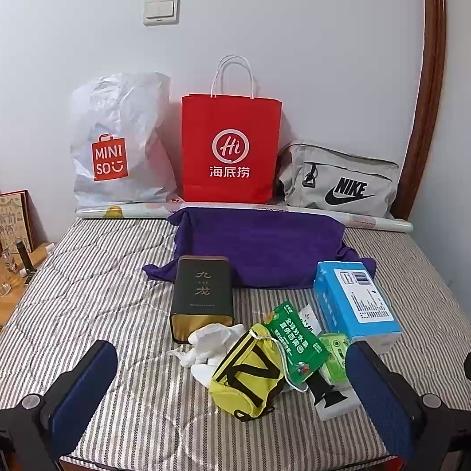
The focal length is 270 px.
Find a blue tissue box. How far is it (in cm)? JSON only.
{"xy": [355, 300], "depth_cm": 36.3}
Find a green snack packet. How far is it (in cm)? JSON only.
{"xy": [294, 340], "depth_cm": 33.3}
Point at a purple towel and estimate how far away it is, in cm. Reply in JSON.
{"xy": [263, 247], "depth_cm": 55.0}
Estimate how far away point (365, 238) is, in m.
0.626
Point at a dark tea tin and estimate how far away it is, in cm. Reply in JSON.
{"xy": [202, 296], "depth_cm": 34.8}
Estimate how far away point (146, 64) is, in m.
0.537
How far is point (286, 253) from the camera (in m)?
0.535
